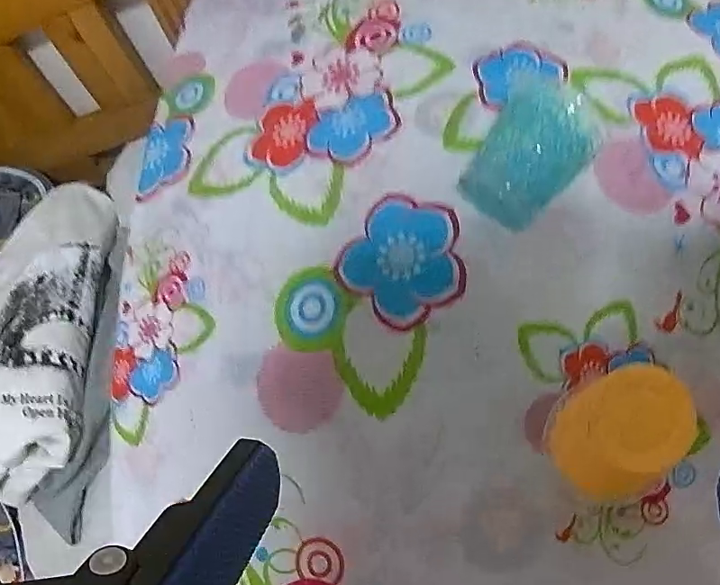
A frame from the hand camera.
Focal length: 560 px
Is point (177, 212) nearer to the camera than point (262, 380), or the other way round?
Answer:
point (262, 380)
Given point (123, 453) and point (430, 581), return the one farther from the camera.
Answer:
point (123, 453)
depth check: point (257, 103) vs point (82, 298), which is farther
Answer:
point (82, 298)
Camera-to-point (188, 400) range? Report lengths in mm. Number only.
Answer:
357
